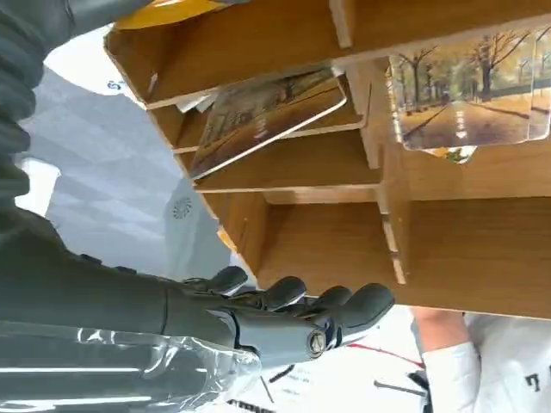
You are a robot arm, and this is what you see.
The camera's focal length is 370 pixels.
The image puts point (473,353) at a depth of 69.6 centimeters.
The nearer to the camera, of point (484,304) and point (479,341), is point (484,304).
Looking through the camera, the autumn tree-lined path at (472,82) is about 16.1 centimeters away.
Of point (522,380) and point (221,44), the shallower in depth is point (221,44).
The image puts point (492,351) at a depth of 69.2 centimeters.
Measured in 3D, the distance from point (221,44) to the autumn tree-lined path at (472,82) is 11.2 centimeters.
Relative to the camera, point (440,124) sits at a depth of 17.7 centimeters.
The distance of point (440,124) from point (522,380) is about 68.3 centimeters.
